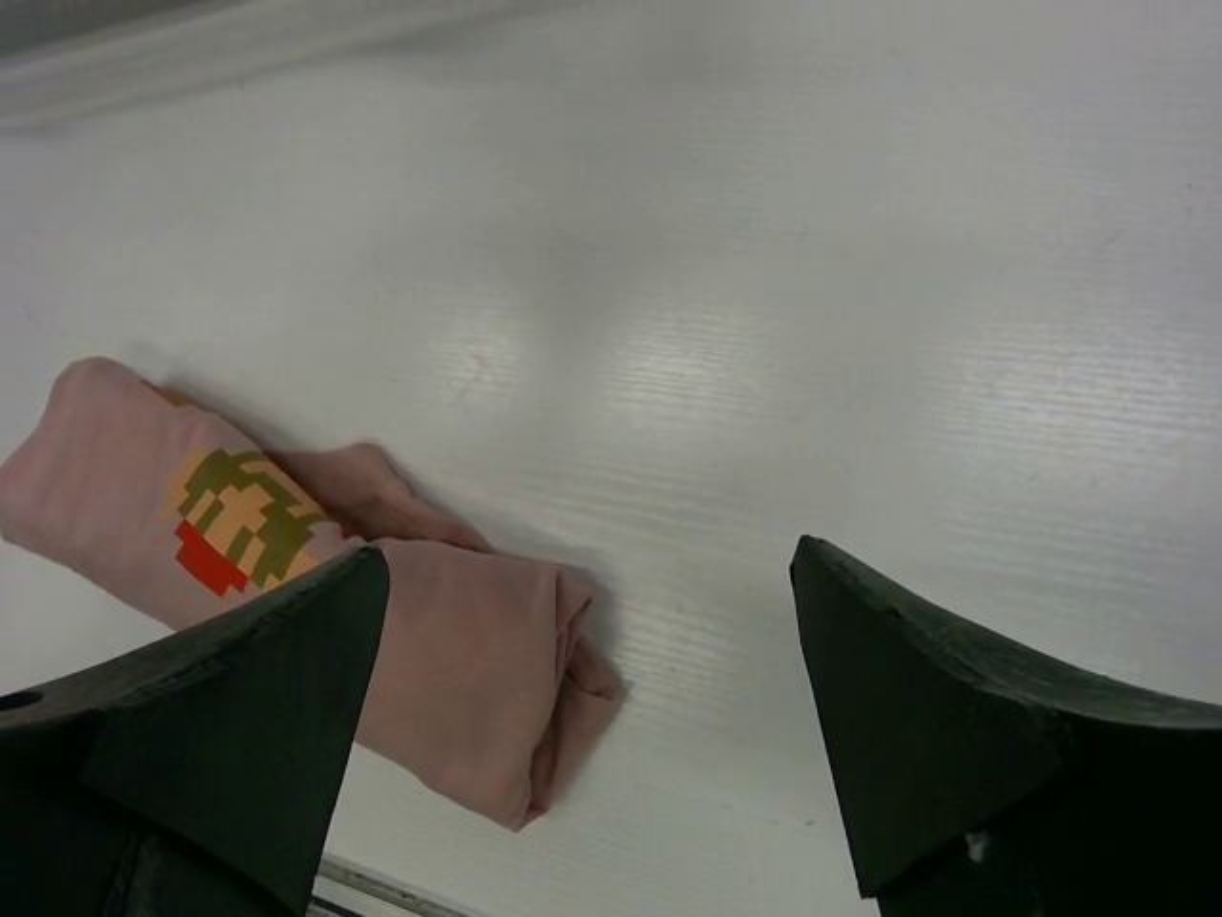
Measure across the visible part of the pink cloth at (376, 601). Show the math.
Real size: about 27.2 cm
Endpoints: (47, 409), (600, 732)
Size in the image = sqrt((600 - 47)^2 + (732 - 409)^2) = 640 px
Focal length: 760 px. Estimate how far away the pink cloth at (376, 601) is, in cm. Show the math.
Distance from the camera = focal length * real size / size in the image = 760 * 27.2 / 640 = 32.3 cm
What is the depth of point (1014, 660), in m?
0.09
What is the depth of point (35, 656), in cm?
38.1
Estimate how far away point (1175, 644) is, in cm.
23.2
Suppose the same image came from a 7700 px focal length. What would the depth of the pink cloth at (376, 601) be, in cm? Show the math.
Distance from the camera = focal length * real size / size in the image = 7700 * 27.2 / 640 = 327.2 cm
